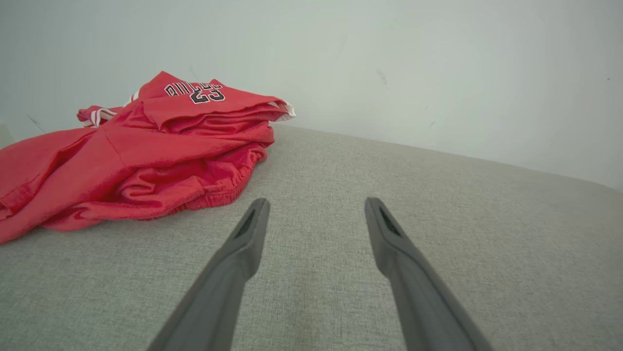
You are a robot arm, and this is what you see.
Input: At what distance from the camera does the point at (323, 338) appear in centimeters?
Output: About 14.7 cm
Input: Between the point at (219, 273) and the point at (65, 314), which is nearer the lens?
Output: The point at (219, 273)
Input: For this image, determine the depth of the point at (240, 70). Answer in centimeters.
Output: About 51.7 cm
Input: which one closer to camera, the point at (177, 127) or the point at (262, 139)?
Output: The point at (177, 127)
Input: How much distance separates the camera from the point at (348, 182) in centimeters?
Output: About 27.6 cm
